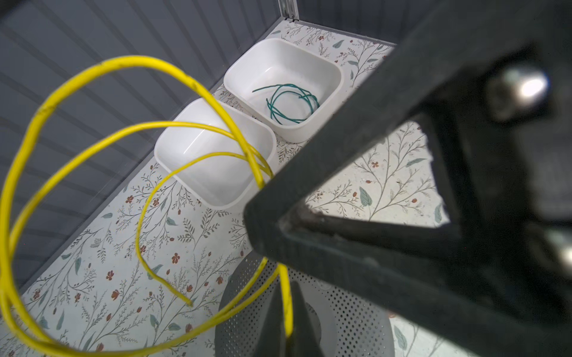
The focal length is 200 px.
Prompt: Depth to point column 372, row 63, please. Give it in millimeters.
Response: about 440 mm

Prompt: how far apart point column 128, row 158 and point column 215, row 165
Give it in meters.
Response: about 0.248 m

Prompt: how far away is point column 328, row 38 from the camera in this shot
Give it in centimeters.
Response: about 50.7 cm

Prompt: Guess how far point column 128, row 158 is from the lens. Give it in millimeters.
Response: about 493 mm

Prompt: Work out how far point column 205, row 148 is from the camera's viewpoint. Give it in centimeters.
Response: about 45.3 cm

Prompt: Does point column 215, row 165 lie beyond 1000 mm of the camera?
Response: no

